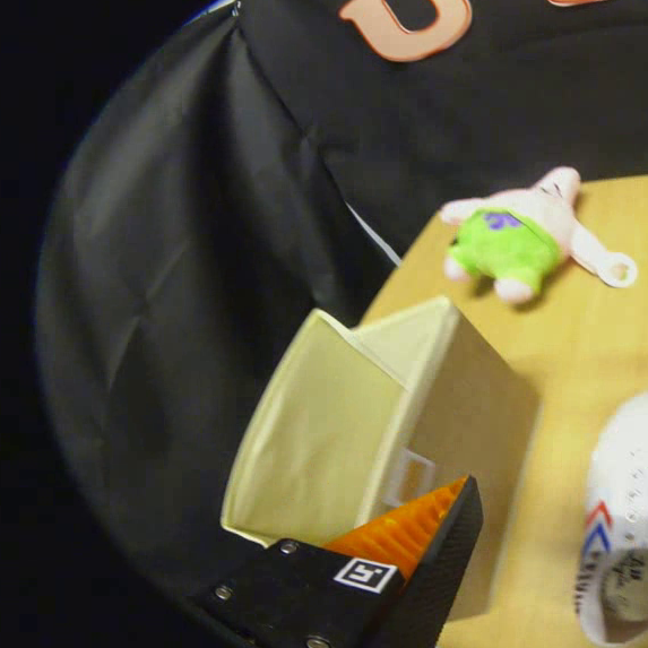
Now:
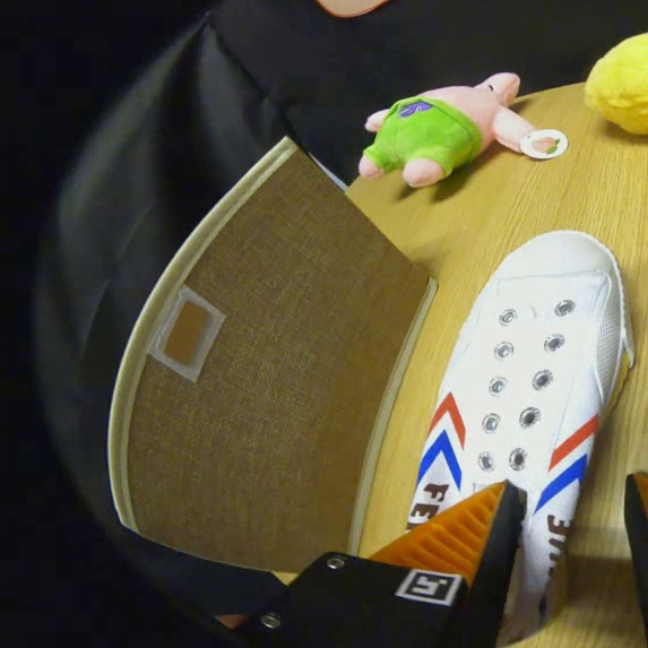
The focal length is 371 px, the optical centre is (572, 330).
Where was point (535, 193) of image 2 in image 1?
[615, 323]
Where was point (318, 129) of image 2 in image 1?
[362, 184]
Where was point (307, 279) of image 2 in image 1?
[474, 417]
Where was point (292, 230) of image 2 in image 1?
[461, 380]
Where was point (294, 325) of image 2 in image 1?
[470, 452]
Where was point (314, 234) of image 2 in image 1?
[475, 380]
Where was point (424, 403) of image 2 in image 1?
[561, 498]
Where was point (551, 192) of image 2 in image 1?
[629, 324]
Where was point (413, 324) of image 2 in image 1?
[533, 433]
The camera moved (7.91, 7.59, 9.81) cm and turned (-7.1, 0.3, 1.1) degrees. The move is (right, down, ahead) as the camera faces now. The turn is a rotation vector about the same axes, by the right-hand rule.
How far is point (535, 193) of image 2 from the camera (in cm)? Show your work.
In image 1: (615, 323)
Lens distortion: too large to triangulate
Depth by eye ≈ 30.8 cm
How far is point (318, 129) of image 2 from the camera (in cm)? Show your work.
In image 1: (362, 184)
Lens distortion: too large to triangulate
Depth by eye ≈ 67.6 cm
